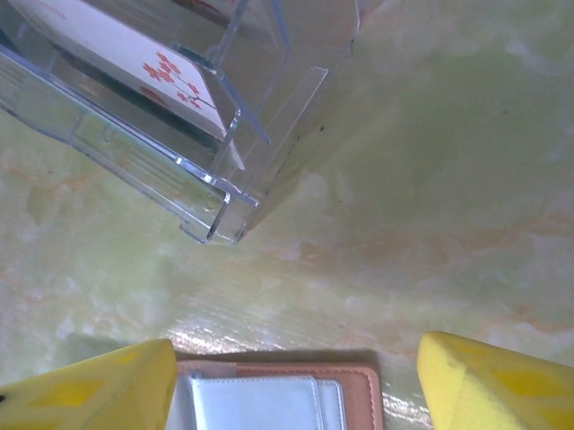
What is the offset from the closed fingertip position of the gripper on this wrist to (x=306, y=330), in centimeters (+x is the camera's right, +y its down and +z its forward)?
(0.5, 1.1, 5.2)

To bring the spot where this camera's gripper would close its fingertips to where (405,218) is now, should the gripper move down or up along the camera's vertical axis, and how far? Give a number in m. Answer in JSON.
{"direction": "up", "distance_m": 0.035}

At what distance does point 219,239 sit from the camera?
153 mm

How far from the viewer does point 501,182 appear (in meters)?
0.12

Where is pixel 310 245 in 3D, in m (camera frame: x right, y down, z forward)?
(0.009, 0.012, 0.143)

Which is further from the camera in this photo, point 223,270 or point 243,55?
point 223,270

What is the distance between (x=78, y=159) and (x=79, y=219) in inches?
1.18

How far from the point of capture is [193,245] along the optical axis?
156 millimetres

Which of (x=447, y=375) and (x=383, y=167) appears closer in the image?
(x=447, y=375)

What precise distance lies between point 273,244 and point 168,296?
0.06 m

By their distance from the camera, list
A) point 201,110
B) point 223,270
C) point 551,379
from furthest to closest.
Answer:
point 223,270
point 201,110
point 551,379

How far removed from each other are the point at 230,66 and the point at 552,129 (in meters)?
0.11

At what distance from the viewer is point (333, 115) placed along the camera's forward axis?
138 millimetres

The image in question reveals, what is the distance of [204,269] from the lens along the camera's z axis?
0.510 feet

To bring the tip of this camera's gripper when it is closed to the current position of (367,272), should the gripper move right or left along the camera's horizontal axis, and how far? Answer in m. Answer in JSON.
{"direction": "right", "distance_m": 0.029}

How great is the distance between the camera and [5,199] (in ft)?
0.60

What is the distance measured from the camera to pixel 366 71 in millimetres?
134

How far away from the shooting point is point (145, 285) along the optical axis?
0.536 ft

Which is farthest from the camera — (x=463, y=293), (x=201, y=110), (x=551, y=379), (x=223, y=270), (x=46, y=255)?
(x=46, y=255)

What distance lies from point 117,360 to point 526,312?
0.13 meters

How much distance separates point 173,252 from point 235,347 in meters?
0.05

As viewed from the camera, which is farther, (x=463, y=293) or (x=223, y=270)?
(x=223, y=270)

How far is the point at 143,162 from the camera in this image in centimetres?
16.0

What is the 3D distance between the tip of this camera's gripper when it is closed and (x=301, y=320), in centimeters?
5.3

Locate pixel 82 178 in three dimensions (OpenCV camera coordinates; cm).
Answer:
(-10.1, -1.8, 16.9)

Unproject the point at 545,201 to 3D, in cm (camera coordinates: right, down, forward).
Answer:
(9.0, -0.5, 12.1)

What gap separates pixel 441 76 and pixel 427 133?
0.02 meters
